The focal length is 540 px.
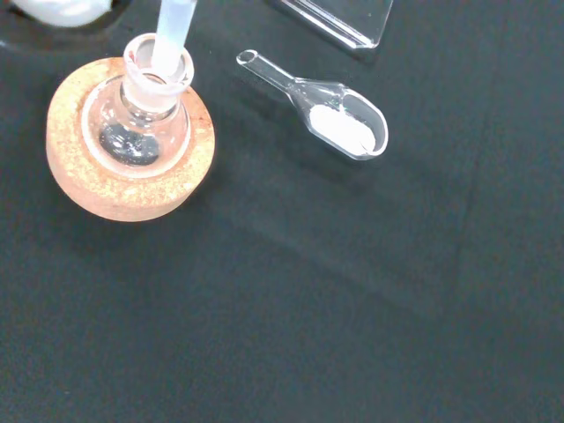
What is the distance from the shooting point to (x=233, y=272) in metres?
0.295

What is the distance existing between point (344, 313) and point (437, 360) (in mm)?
70

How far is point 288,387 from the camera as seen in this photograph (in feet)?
0.954

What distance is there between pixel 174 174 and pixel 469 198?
0.219m

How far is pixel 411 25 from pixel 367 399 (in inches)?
10.65

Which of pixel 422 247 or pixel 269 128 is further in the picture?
pixel 422 247

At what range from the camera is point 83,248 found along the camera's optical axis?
26.6 cm

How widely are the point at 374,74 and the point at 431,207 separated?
0.101 meters

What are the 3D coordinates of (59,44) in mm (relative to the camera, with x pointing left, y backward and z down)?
(120, -289, -90)

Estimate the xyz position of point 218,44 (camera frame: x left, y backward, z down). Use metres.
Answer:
(0.041, -0.331, -0.103)

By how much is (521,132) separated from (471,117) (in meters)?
0.050

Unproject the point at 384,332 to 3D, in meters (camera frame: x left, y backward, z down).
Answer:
(-0.060, -0.325, 0.073)

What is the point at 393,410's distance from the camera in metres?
0.314

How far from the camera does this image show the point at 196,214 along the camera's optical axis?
0.968 feet

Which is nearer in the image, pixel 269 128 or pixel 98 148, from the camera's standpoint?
pixel 98 148

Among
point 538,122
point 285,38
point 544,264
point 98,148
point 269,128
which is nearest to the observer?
point 98,148

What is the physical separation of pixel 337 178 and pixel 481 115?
14.6 cm

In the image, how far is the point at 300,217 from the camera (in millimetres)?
323

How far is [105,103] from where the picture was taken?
0.252m

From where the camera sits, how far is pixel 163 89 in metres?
0.216

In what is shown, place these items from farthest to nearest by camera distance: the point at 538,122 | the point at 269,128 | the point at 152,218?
the point at 538,122
the point at 269,128
the point at 152,218

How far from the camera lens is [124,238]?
27.6 cm

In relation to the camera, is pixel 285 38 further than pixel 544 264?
No
